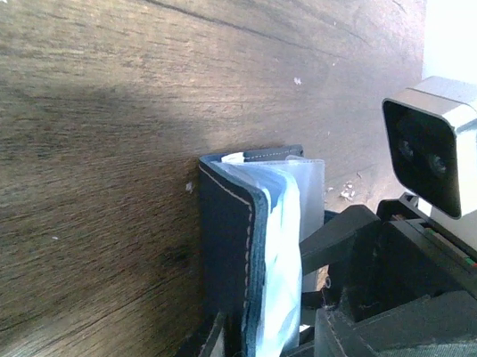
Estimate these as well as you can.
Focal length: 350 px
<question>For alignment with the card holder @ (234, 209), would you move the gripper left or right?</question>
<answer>left</answer>
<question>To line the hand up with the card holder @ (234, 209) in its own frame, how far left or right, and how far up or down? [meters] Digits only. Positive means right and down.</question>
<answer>-0.011, -0.027</answer>
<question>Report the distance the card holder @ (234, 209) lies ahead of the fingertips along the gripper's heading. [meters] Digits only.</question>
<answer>0.022</answer>
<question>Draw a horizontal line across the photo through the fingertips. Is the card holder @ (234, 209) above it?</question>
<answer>yes</answer>
